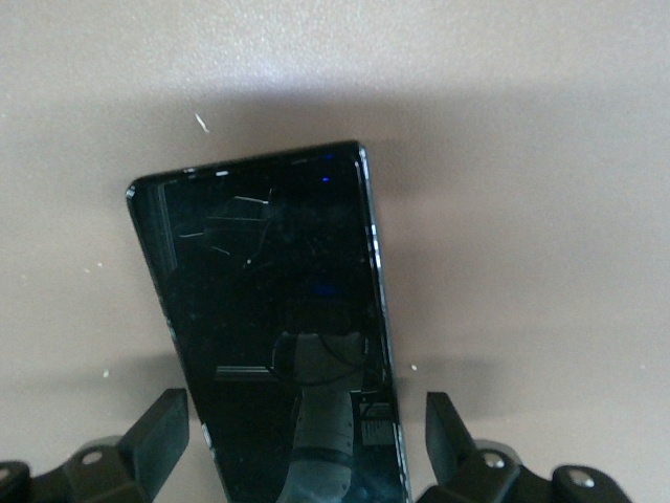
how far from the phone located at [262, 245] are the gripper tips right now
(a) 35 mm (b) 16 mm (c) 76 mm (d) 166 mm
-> c
